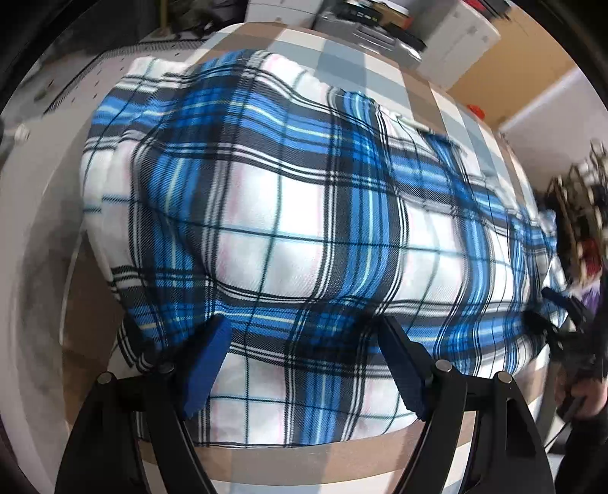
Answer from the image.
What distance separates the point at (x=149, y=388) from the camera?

Around 0.054 meters.

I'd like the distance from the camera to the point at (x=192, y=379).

About 0.067 meters from the camera.

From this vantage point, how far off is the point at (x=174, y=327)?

Its depth is about 0.092 meters.

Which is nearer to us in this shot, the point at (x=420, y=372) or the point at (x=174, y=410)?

The point at (x=174, y=410), it seems.

